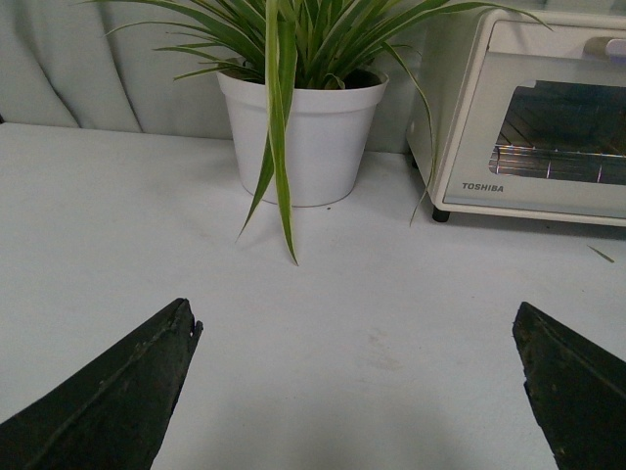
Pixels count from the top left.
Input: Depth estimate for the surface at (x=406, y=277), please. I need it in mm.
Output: Roughly 343 mm.
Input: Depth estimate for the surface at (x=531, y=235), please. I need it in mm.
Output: Roughly 414 mm.
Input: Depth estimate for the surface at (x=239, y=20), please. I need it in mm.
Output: Roughly 359 mm.
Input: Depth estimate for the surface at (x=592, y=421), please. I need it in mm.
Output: Roughly 74 mm.
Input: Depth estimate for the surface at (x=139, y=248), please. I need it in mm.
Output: Roughly 353 mm.
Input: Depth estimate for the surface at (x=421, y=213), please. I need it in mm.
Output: Roughly 437 mm.
